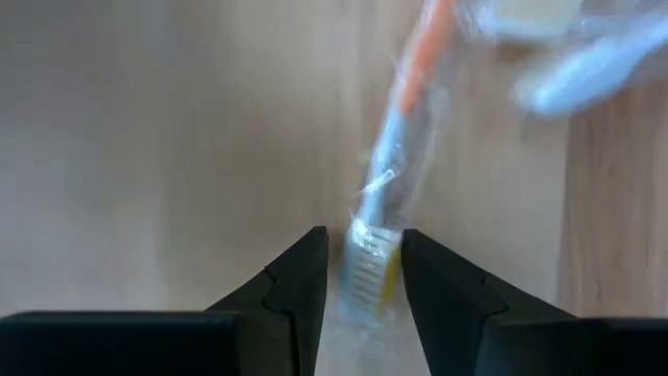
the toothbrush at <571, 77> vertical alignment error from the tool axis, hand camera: 5 cm up
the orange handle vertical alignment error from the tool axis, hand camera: 6 cm up
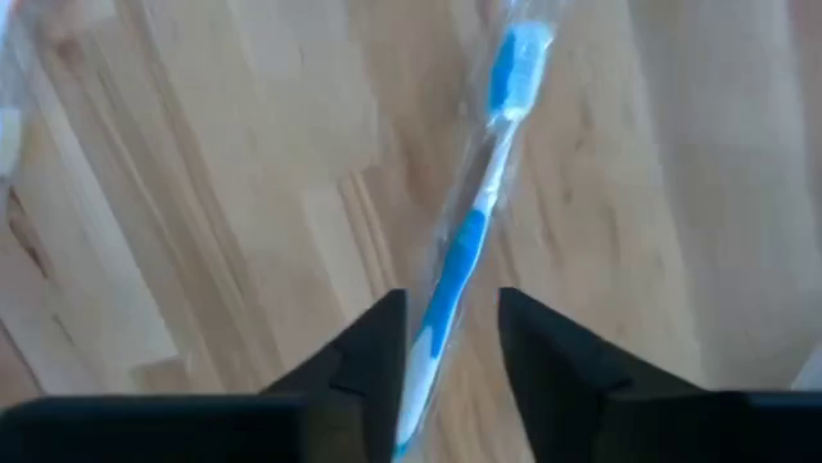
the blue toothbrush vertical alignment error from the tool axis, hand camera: 6 cm up
